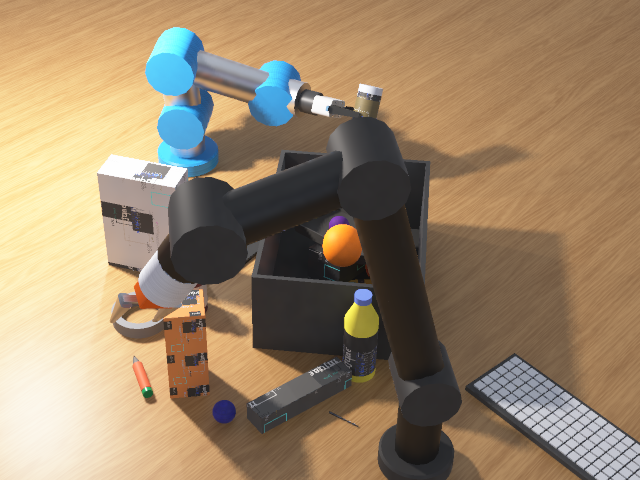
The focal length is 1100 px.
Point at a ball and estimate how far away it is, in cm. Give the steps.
Location: (224, 411)
Edge pixels: (216, 420), (232, 403)
Size in the image = √((232 - 216)² + (420 - 403)²) = 23 px
Real size ≈ 4.0 cm
Depth = focal length · real size / size in the image = 1100 · 4.0 / 23 = 191.3 cm
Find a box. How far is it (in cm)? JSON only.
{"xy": [136, 208], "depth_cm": 207.7}
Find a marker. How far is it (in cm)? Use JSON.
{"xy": [142, 378], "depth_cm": 192.3}
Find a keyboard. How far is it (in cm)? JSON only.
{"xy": [557, 421], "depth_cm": 187.2}
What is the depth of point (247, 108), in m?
2.663
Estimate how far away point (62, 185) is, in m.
2.397
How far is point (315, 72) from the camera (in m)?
2.806
